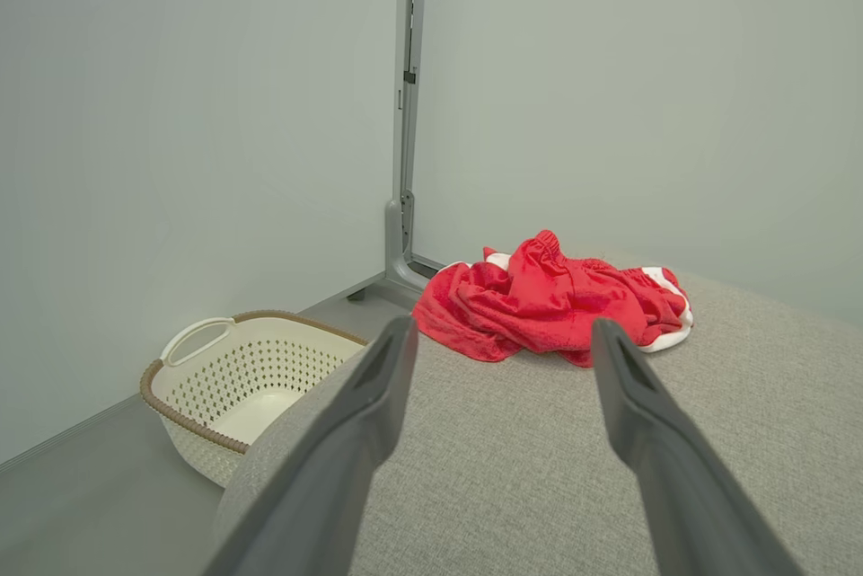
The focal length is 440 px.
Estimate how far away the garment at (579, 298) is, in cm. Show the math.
True size ≈ 22.4 cm
Endpoints: (425, 290), (691, 305)
Size in the image = √((691 - 425)² + (305 - 290)²) = 266 px
Distance = focal length · true size / size in the image = 440 · 22.4 / 266 = 37.1 cm
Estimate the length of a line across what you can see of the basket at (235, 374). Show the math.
True size ≈ 24.5 cm
Endpoints: (171, 439), (295, 315)
Size in the image = √((295 - 171)² + (439 - 315)²) = 175 px
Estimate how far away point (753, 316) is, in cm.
44.7
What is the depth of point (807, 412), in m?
0.319
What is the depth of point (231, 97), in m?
0.575
